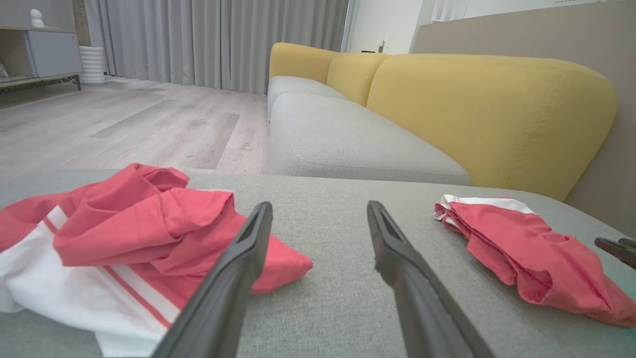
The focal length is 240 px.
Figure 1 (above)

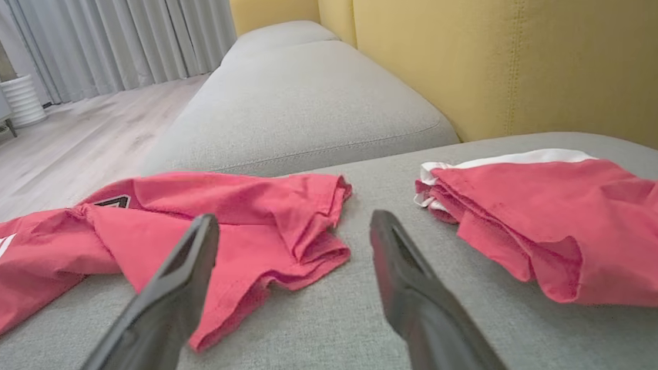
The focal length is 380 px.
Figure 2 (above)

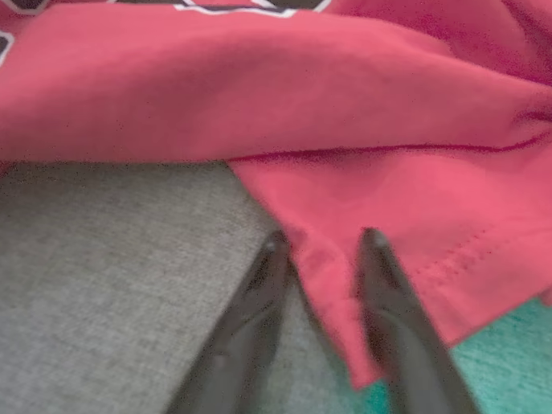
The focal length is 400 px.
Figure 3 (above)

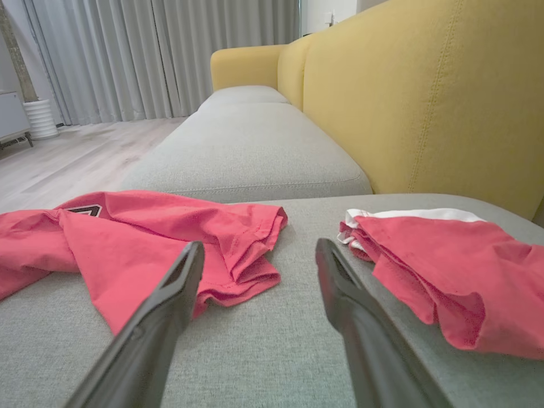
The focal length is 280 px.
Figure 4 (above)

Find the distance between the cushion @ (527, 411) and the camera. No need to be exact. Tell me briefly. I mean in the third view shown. That's 8 cm.
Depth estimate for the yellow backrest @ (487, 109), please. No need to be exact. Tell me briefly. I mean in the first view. Looks like 73 cm.
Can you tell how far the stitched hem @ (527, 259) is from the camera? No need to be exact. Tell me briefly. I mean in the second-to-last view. The depth is 8 cm.
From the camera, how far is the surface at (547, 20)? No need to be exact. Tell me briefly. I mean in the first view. Its depth is about 84 cm.
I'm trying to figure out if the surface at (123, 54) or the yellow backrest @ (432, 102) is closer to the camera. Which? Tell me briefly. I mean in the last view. The yellow backrest @ (432, 102) sits closer.
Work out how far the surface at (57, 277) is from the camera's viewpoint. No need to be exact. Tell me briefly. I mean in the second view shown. Its depth is about 26 cm.
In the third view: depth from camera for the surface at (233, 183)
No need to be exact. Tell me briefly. About 11 cm.
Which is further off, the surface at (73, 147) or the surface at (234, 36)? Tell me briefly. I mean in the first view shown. The surface at (234, 36) is more distant.
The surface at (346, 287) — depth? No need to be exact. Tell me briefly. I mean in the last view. 8 cm.
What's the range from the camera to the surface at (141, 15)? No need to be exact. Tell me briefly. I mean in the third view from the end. Roughly 319 cm from the viewpoint.
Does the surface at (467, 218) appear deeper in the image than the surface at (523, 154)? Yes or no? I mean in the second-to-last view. No.
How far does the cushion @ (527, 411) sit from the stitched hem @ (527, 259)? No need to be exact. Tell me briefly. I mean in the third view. About 3 cm.
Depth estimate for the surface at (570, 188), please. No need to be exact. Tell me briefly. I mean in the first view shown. About 72 cm from the camera.
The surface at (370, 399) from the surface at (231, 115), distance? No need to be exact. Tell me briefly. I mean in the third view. Just about 7 cm.
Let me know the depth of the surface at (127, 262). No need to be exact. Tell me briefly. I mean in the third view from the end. Close to 27 cm.
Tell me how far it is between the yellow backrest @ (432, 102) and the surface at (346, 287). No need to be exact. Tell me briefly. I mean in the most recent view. The distance is about 51 cm.
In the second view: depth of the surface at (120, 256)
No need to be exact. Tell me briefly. It's about 27 cm away.
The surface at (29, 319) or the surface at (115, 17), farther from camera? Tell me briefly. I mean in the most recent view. Farther: the surface at (115, 17)
